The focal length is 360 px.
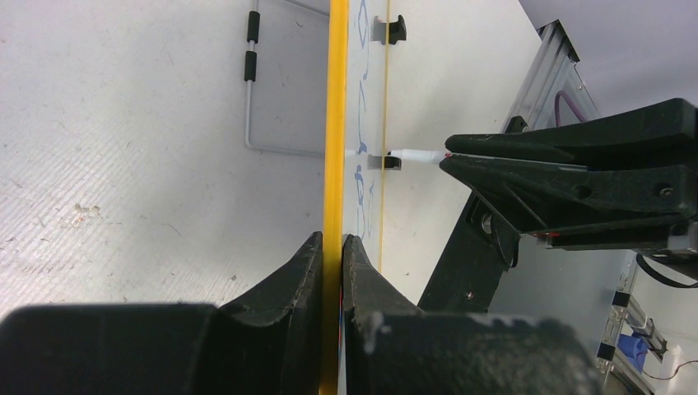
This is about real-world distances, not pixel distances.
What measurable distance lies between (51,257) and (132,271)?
0.053 m

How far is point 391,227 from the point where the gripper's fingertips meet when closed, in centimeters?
28.3

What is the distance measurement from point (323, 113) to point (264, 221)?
0.128 meters

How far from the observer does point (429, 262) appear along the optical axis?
0.462 meters

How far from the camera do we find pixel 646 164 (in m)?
0.190

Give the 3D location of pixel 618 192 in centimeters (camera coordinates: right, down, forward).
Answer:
(13.8, -0.5, 17.9)

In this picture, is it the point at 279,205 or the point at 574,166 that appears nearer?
the point at 574,166

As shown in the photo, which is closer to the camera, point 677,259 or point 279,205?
point 677,259

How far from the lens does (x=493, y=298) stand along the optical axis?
0.533m

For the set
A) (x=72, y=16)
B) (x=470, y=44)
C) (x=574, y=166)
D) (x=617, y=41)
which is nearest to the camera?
(x=574, y=166)

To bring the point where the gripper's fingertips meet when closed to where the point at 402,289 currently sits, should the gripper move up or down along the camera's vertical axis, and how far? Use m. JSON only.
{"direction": "down", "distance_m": 0.090}

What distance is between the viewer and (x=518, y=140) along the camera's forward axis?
0.701 ft

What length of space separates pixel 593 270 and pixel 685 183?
0.666 meters

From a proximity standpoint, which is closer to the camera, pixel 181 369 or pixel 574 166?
pixel 181 369

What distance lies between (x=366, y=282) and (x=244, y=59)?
0.975ft

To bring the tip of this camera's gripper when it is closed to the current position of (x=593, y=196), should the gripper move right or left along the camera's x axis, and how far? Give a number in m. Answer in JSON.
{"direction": "right", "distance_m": 0.135}

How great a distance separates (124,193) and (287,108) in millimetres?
163

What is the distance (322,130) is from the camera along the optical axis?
14.70 inches

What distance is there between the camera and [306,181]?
36.5 cm

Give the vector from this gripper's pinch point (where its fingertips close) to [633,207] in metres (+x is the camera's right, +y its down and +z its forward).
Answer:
(0.146, -0.014, 0.024)

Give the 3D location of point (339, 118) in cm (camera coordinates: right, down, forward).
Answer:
(-0.2, -2.8, 11.8)

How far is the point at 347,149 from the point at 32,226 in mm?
257

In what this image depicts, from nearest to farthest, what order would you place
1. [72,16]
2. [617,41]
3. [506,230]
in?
1. [72,16]
2. [506,230]
3. [617,41]

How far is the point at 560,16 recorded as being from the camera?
23.83 inches

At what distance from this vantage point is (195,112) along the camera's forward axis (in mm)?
306

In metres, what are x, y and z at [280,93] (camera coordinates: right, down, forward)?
(-0.065, -0.106, 0.348)

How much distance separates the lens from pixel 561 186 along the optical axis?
0.195m
